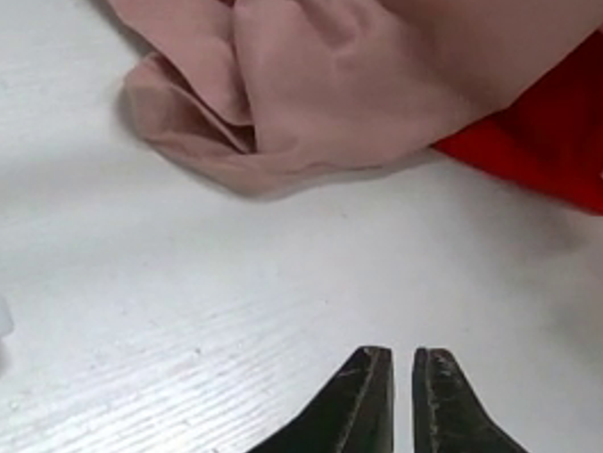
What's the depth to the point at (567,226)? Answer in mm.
About 561 mm.
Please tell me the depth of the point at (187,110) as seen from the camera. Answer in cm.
Approximately 49.7 cm.
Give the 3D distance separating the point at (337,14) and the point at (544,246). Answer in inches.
Around 7.5 in.
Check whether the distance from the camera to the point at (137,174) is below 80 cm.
yep
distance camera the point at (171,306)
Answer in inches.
That's 17.2 in.
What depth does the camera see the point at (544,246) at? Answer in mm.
544 mm from the camera.
